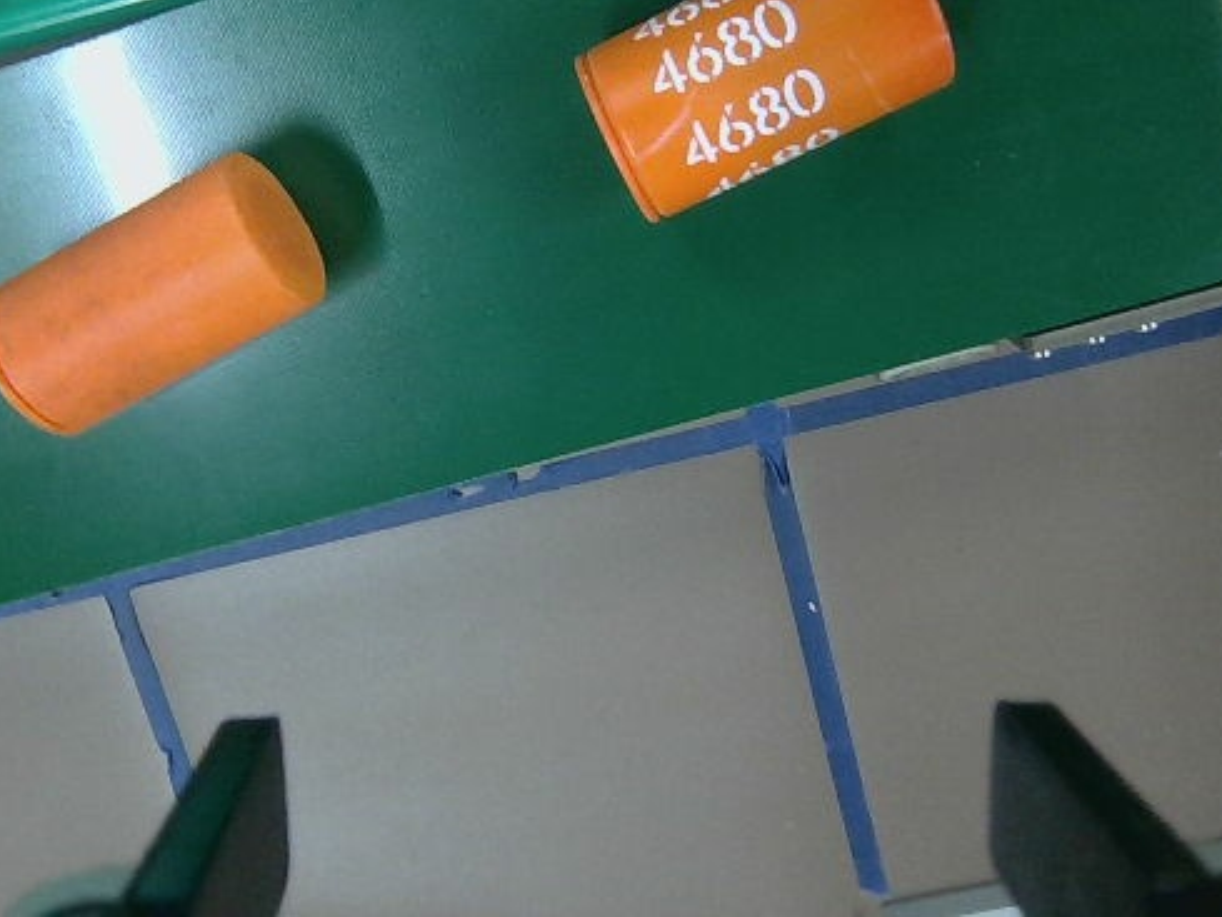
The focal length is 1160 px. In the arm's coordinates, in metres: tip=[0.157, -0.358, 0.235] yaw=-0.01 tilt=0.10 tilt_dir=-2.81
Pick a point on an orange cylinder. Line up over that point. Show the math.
Orange cylinder: pixel (825, 36)
Going straight down, the gripper lands at: (643, 437)
Gap right in the picture ≈ 0.041 m
Gap up in the picture ≈ 0.102 m
Picture right, in the arm's axes = (cos(yaw), sin(yaw)) = (cos(-0.01), sin(-0.01)) = (1.000, -0.010)
Picture up, in the arm's axes = (-sin(yaw), cos(yaw)) = (0.010, 1.000)
Move = gap right * picture right + gap up * picture up = 0.041 * (1.000, -0.010) + 0.102 * (0.010, 1.000) = (0.042, 0.102) m
Goal = tip + move = (0.157, -0.358) + (0.042, 0.102) = (0.199, -0.256) m
Length of the move = sqrt(0.042^2 + 0.102^2) = 0.110 m
Already lined up (within 0.02 m)? 0.110 >= 0.02, so no
